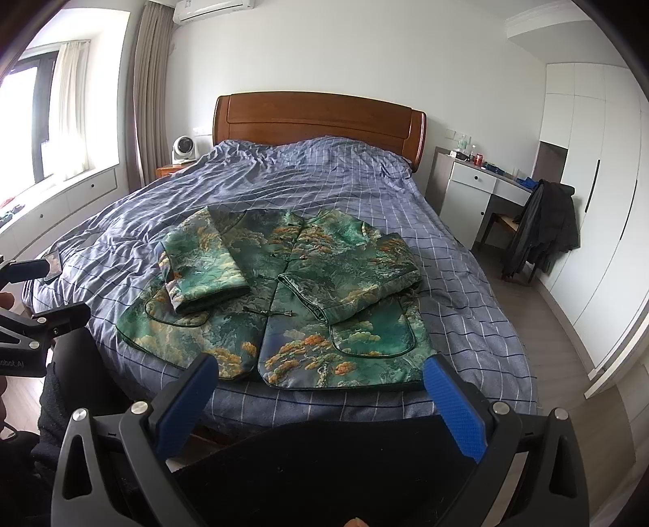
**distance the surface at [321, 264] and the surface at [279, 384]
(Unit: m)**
0.267

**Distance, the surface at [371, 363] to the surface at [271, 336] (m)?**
0.157

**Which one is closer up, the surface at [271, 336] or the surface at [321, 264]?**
surface at [271, 336]

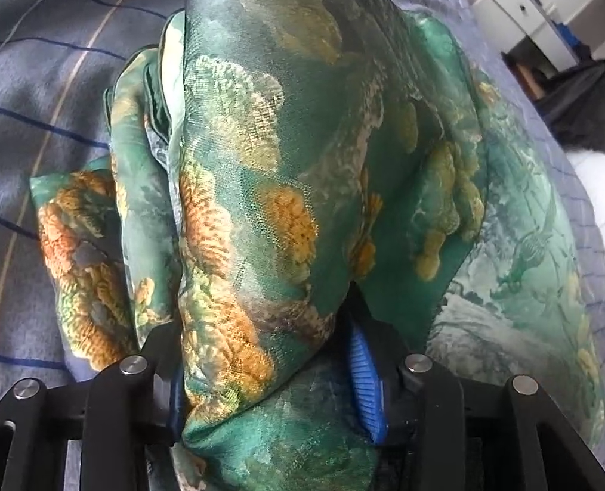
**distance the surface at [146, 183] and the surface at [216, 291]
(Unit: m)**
0.054

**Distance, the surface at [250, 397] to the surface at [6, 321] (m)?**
0.086

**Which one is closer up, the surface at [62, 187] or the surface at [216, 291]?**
surface at [216, 291]

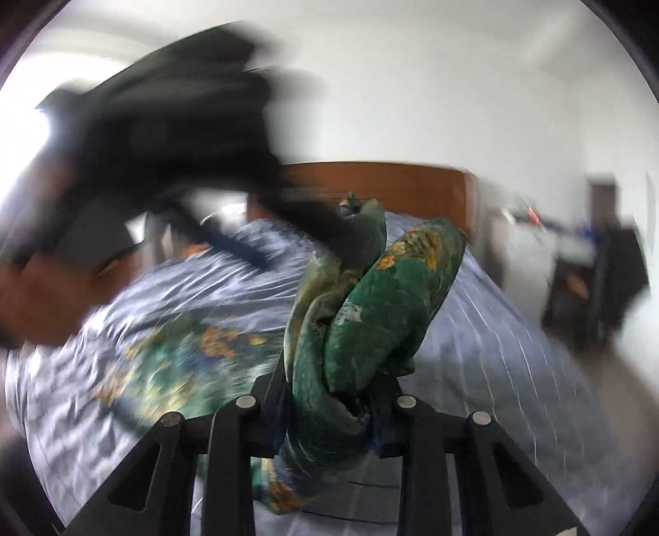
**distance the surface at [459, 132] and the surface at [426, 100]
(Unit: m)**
0.357

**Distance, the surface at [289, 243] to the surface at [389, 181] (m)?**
0.854

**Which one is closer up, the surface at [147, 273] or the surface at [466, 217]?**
surface at [147, 273]

